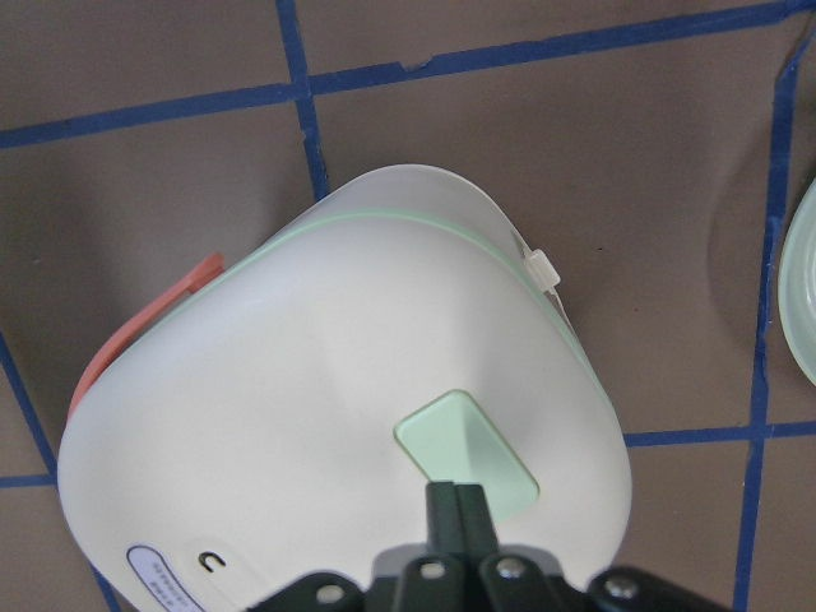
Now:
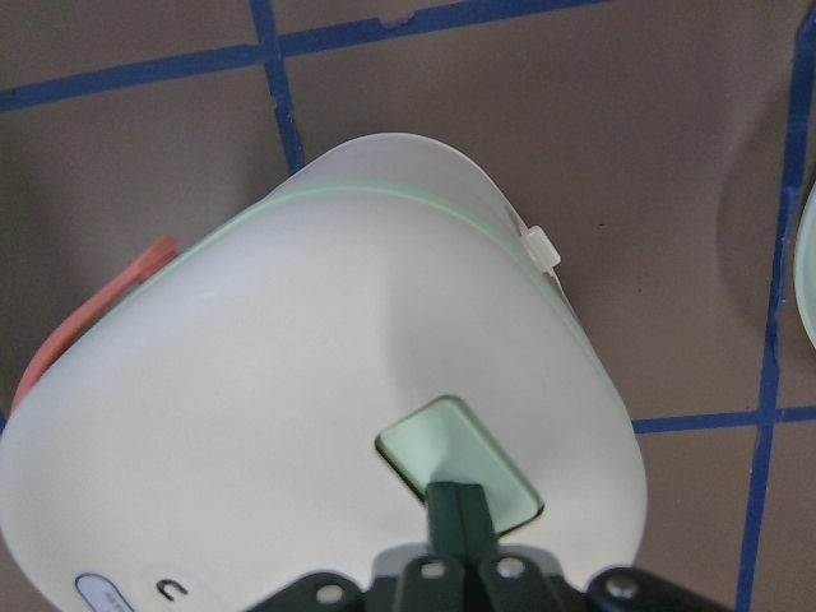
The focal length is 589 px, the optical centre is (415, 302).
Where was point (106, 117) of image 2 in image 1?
[150, 146]
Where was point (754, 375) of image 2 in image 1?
[744, 392]
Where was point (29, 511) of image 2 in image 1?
[93, 489]
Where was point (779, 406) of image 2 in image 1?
[769, 421]
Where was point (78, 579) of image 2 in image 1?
[130, 550]
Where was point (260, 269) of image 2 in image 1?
[302, 282]
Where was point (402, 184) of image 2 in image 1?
[420, 212]
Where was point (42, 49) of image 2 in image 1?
[96, 85]
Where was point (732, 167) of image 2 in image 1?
[720, 198]
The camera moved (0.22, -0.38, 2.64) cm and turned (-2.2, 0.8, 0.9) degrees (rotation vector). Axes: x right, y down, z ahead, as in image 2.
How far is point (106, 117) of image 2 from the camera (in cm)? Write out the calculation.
Same point in image 1: (150, 146)
Lens distortion: small
Without the rotation = (150, 146) rotated by (2.2, -0.8, -0.9) degrees = (134, 125)
Disparity in x = 134 − 106 = 28 px
Pixels from centre = 134 − 415 = -281 px
Depth = (focal length × move right − pixels from centre × move ahead) ÷ disparity = (589 × 0.22 − (-281) × 2.64) ÷ 28 = (129.58 − (-741.84)) ÷ 28 = 871.42 ÷ 28 = 31.1 cm
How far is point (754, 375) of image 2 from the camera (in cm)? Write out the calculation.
Same point in image 1: (744, 392)
Lens distortion: small
Without the rotation = (744, 392) rotated by (2.2, -0.8, -0.9) degrees = (733, 363)
Disparity in x = 733 − 754 = -21 px
Pixels from centre = 733 − 415 = 318 px
Depth = (focal length × move right − pixels from centre × move ahead) ÷ disparity = (589 × 0.22 − 318 × 2.64) ÷ (-21) = (129.58 − 839.52) ÷ (-21) = -709.94 ÷ (-21) = 33.8 cm
